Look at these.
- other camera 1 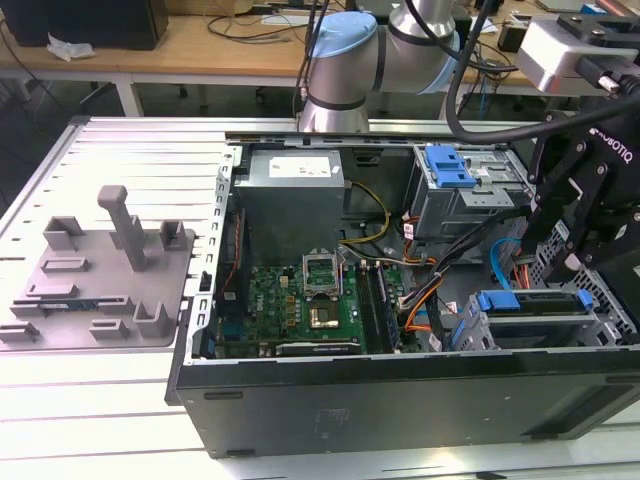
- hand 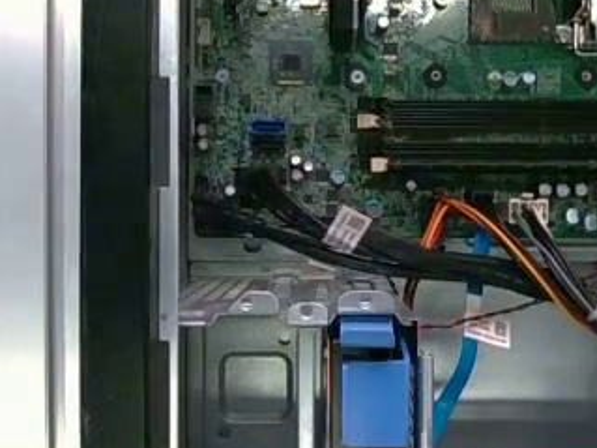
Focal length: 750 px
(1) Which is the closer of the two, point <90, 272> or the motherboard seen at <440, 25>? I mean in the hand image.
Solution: Point <90, 272>
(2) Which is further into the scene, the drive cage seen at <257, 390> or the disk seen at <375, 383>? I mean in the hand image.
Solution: The drive cage
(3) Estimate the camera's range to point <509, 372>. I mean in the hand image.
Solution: Around 38.4 centimeters
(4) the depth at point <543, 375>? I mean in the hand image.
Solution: Around 38.3 centimeters
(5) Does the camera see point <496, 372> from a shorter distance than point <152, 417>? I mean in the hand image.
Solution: No
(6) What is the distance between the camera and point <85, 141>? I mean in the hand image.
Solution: Around 21.1 centimeters
